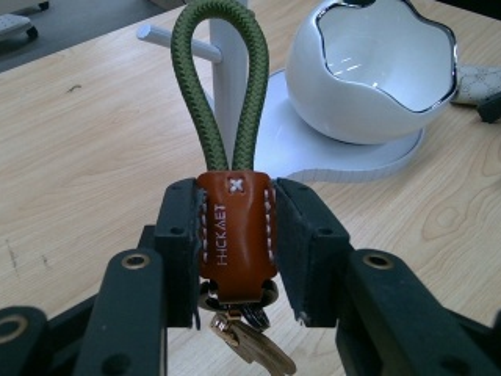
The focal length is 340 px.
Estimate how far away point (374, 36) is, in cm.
31.4
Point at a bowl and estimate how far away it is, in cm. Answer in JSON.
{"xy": [371, 66], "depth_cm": 32.5}
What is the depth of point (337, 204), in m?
0.280
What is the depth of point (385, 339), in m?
0.056
